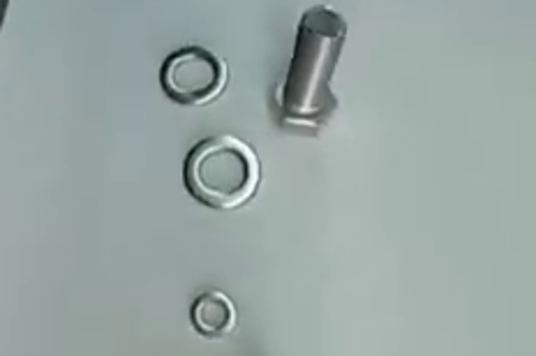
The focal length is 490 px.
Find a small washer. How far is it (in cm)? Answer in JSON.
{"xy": [192, 98], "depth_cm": 24.2}
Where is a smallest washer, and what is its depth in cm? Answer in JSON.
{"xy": [213, 306], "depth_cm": 20.3}
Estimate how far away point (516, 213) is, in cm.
24.0
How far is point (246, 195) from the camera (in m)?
0.224
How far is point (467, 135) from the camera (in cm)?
25.6
